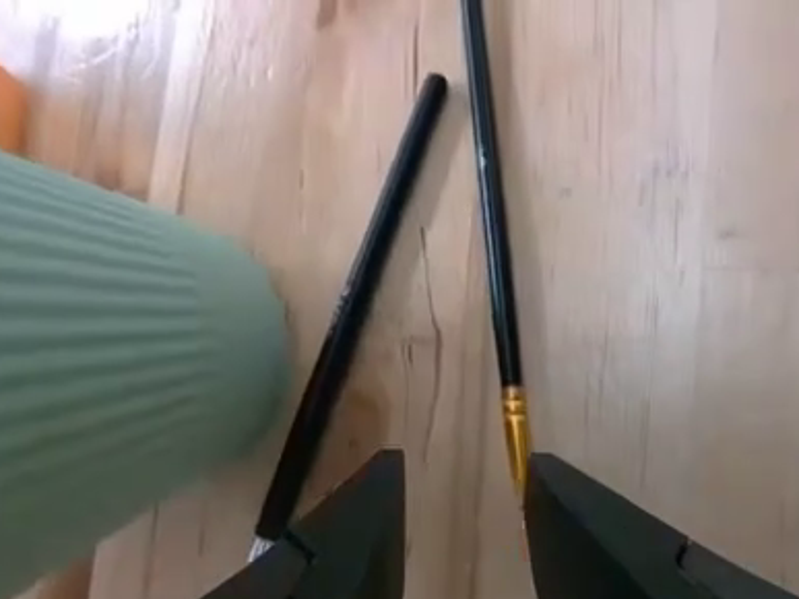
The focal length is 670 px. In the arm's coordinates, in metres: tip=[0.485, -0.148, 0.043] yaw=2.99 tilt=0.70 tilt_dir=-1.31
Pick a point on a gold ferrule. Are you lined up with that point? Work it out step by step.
Gold ferrule: at (515, 399)
Spot straight below the gripper: (494, 506)
Error right in the picture ~ 0.006 m
Error up in the picture ~ 0.019 m
Picture right, in the arm's axes = (cos(yaw), sin(yaw)) = (cos(2.99), sin(2.99)) = (-0.989, 0.151)
Picture up, in the arm's axes = (-sin(yaw), cos(yaw)) = (-0.151, -0.989)
Move = error right * picture right + error up * picture up = 0.006 * (-0.989, 0.151) + 0.019 * (-0.151, -0.989) = (-0.009, -0.018) m
New position = tip + move = (0.485, -0.148) + (-0.009, -0.018) = (0.476, -0.166) m
Distance to move = sqrt((-0.009)**2 + (-0.018)**2) = 0.02012 m
Lined up (within 0.02 m)? 0.02012 >= 0.02, so no
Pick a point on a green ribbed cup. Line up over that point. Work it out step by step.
Green ribbed cup: at (15, 358)
Spot straight below the gripper: (494, 506)
Error right in the picture ~ -0.042 m
Error up in the picture ~ 0.013 m
Picture right, in the arm's axes = (cos(yaw), sin(yaw)) = (cos(2.99), sin(2.99)) = (-0.989, 0.151)
Picture up, in the arm's axes = (-sin(yaw), cos(yaw)) = (-0.151, -0.989)
Move = error right * picture right + error up * picture up = -0.042 * (-0.989, 0.151) + 0.013 * (-0.151, -0.989) = (0.040, -0.019) m
New position = tip + move = (0.485, -0.148) + (0.040, -0.019) = (0.525, -0.167) m
Distance to move = sqrt(0.040**2 + (-0.019)**2) = 0.044 m
Lined up already (within 0.02 m)? 0.044 >= 0.02, so no
